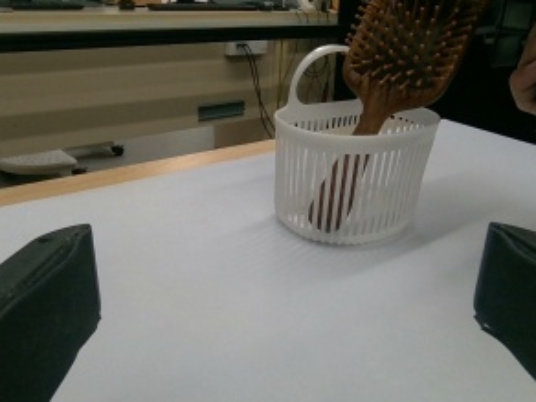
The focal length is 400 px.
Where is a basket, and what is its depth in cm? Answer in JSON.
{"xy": [368, 191], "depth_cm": 29.4}
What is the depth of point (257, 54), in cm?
153.9
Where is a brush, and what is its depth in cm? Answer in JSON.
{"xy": [395, 50], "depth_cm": 29.2}
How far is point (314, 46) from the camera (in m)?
1.61
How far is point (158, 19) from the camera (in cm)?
128.0
